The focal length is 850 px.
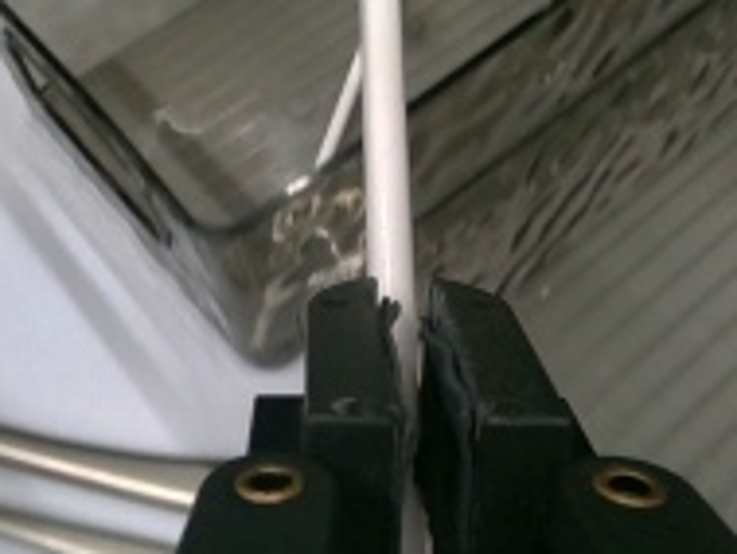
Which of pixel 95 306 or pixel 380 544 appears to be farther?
pixel 95 306

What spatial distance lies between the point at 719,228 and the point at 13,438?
0.22 meters

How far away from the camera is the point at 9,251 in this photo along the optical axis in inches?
11.08

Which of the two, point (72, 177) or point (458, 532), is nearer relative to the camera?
point (458, 532)

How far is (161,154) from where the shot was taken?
11.76 inches

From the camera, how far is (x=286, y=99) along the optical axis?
0.31 meters

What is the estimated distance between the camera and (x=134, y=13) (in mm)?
321

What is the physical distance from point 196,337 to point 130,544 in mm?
64

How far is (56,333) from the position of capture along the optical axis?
0.26m

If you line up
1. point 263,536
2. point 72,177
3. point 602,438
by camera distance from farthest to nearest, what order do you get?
1. point 72,177
2. point 602,438
3. point 263,536

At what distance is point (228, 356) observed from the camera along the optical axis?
10.07 inches

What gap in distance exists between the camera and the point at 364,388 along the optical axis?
0.258ft

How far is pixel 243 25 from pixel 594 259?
0.533 ft

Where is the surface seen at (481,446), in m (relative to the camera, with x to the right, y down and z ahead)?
(0.010, 0.015, 0.074)

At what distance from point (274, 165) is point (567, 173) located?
10.2 cm

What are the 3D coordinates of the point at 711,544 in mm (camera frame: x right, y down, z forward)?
(25, 20, 63)

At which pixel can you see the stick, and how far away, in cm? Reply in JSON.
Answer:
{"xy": [384, 68], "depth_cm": 11.3}

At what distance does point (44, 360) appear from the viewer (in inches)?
10.20
